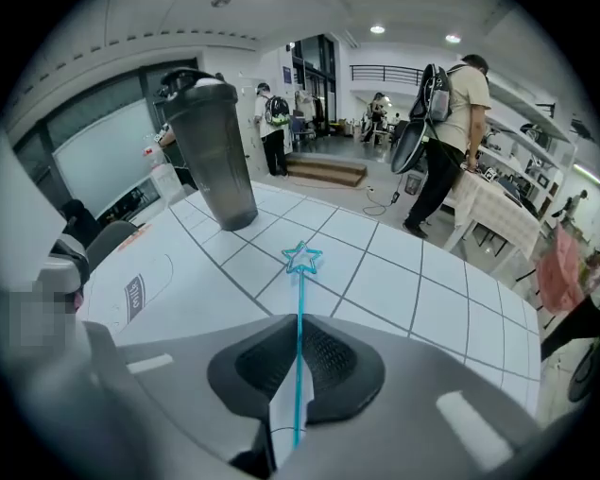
> Where in the image can you see the star stick? Not visible? Then just say "N/A".
<300, 289>
> Does point <263, 253> fall at a range of less than 9 cm from the camera? Reply YES or NO.
NO
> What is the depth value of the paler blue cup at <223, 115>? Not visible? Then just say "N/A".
N/A
